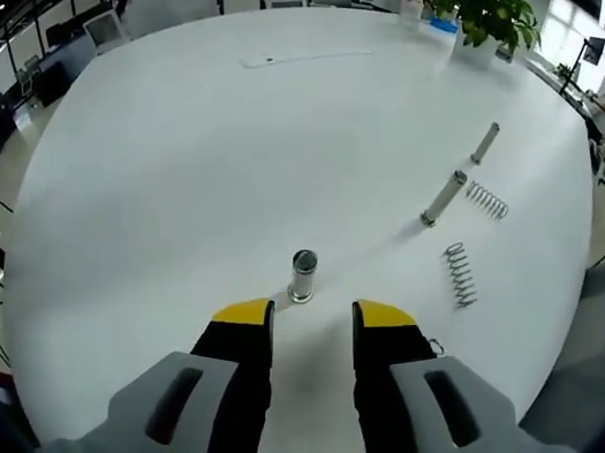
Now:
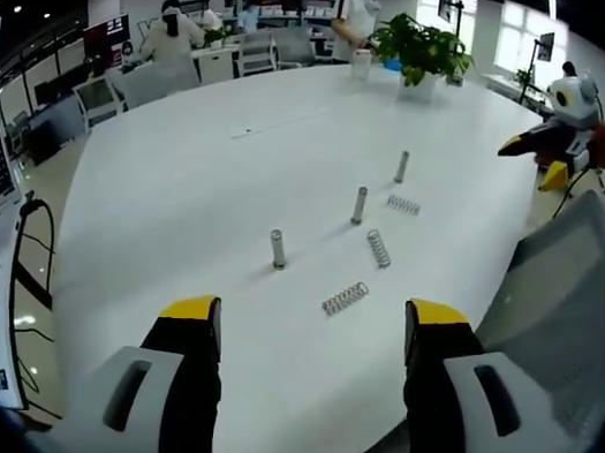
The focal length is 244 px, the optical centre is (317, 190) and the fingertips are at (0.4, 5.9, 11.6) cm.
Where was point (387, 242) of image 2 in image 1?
[471, 263]
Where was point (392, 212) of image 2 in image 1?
[471, 210]
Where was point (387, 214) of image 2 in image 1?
[465, 213]
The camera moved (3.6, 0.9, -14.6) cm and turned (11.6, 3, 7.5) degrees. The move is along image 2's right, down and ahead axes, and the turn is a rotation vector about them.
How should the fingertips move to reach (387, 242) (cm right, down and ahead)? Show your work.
Same point in image 1: (471, 263)
Lens distortion: too large to triangulate
Estimated depth ≈ 31.3 cm
Right of the camera ≈ 9.5 cm
Down from the camera ≈ 7.0 cm
Offset = (right, down, depth) − fingertips = (9.5, 7.0, 31.3) − (0.4, 5.9, 11.6) = (9.1, 1.1, 19.7) cm
Would closing now pinch that exact spot? no
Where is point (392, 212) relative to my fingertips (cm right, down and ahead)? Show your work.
Same point in image 1: (471, 210)
Lens distortion: too large to triangulate
Estimated depth ≈ 35.8 cm
Right of the camera ≈ 11.4 cm
Down from the camera ≈ 3.4 cm
Offset = (right, down, depth) − fingertips = (11.4, 3.4, 35.8) − (0.4, 5.9, 11.6) = (11.0, -2.5, 24.2) cm
Would closing now pinch that exact spot? no
